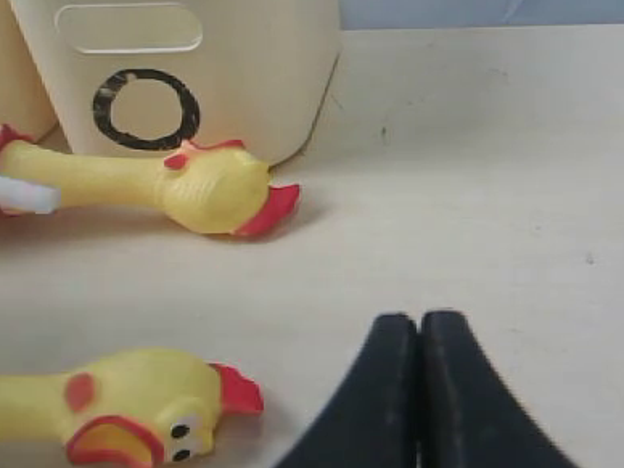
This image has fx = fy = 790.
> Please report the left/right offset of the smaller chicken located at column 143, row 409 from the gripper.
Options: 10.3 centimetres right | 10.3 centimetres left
10.3 centimetres left
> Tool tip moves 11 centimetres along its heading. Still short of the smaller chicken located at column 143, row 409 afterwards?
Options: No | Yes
Yes
